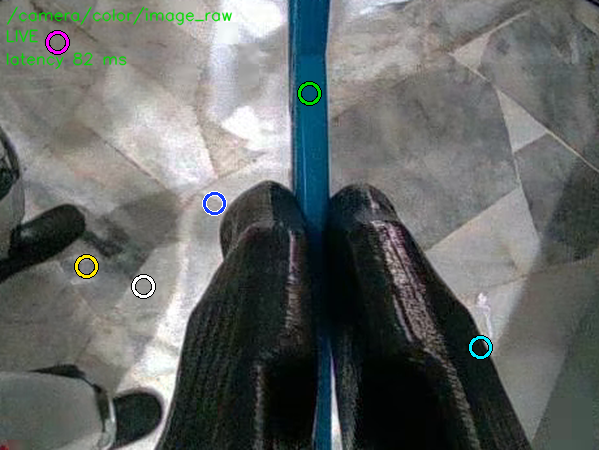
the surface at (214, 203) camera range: 83.2 centimetres
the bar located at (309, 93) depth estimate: 9.5 centimetres
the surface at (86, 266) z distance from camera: 76.7 centimetres
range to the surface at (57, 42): 88.7 centimetres
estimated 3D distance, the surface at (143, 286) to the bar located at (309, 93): 72.3 centimetres
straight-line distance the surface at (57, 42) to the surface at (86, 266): 40.8 centimetres
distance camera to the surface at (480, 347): 6.5 centimetres
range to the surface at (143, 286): 77.1 centimetres
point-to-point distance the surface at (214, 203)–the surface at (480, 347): 78.4 centimetres
